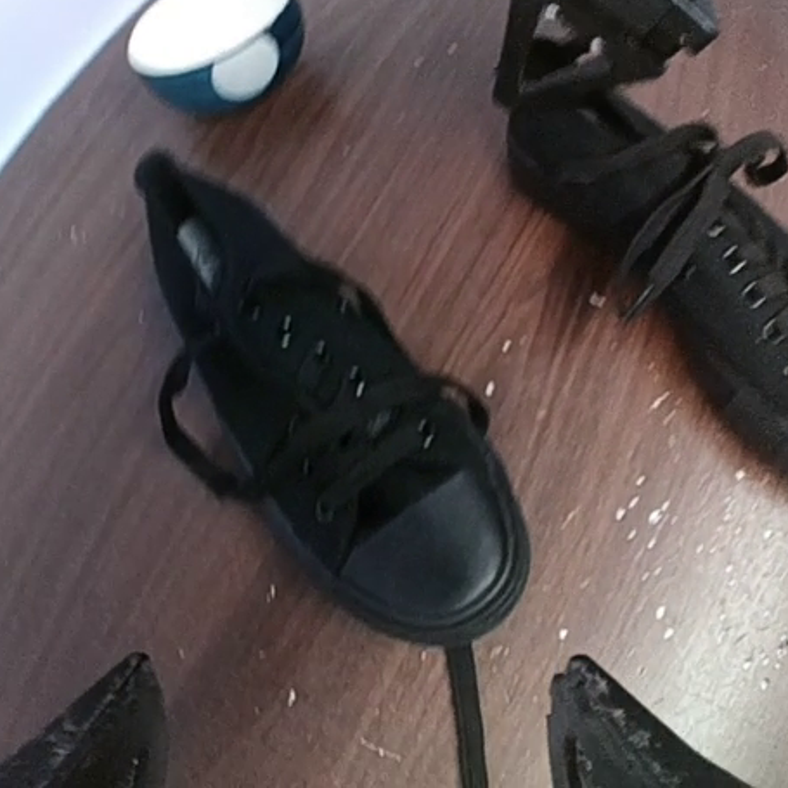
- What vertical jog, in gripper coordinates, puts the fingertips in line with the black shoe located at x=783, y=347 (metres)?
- up by 0.027 m
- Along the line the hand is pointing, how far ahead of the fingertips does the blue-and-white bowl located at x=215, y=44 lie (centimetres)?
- 27.7 cm
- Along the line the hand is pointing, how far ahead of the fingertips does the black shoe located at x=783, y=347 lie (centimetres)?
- 11.1 cm
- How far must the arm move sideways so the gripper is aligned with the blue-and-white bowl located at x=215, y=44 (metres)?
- left by 0.081 m
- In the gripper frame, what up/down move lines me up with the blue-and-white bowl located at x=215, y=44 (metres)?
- up by 0.148 m
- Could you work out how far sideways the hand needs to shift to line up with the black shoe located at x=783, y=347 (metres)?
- right by 0.164 m
